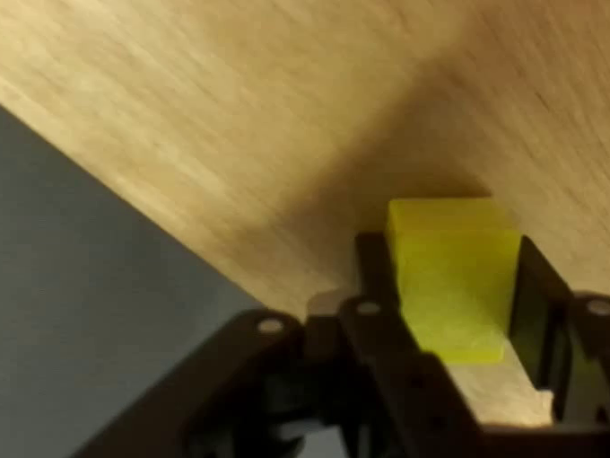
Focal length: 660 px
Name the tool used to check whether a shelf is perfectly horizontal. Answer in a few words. A spirit level
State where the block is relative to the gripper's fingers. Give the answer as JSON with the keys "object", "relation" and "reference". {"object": "block", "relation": "between", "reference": "the gripper's two fingers"}
Is the gap between the camera and the yellow cube located at column 454, row 281 smaller than 22 centimetres? (yes/no) Yes
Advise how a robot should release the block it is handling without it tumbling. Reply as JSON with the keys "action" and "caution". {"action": "Lower the block until it rests flat on the surface, then open both fingers slowly and evenly", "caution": "Avoid dropping it or twisting the gripper while letting go"}
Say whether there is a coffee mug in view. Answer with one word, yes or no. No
From where the camera stands, is point column 65, row 151 or point column 251, row 346 closer? Point column 251, row 346
